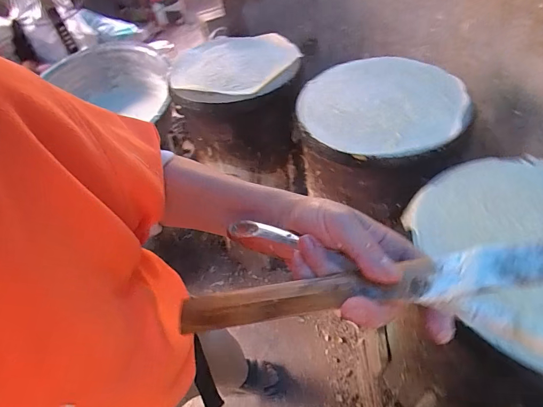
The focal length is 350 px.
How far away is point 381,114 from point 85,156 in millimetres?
662

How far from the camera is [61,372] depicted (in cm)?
19.3

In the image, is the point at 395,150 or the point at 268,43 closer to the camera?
the point at 395,150

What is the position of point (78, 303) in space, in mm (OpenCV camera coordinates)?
(-112, 58, 204)

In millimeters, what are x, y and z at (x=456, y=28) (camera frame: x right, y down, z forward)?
(601, -570, 1143)

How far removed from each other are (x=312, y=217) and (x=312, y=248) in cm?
2.6

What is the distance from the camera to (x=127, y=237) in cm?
25.5

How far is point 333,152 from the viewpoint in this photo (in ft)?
2.395

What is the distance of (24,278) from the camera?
0.173m

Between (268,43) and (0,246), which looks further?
(268,43)

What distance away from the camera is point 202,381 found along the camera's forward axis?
0.544 metres

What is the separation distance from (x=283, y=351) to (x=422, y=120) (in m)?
0.958

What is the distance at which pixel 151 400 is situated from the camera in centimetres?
27.5

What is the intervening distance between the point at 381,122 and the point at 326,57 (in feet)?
2.911

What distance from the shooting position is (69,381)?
198 millimetres

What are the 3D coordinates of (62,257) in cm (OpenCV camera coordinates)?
(-11.4, 3.0, 19.2)

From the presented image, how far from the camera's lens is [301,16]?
1.393 m

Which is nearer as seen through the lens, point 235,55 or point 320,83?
point 320,83

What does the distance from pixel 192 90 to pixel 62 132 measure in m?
0.750

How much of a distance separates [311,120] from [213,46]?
51.7cm

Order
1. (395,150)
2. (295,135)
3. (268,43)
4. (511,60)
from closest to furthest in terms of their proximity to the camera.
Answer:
(395,150), (295,135), (511,60), (268,43)

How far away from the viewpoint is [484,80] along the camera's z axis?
100.2 centimetres

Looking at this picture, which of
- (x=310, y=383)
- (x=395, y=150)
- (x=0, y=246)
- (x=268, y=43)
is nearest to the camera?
(x=0, y=246)
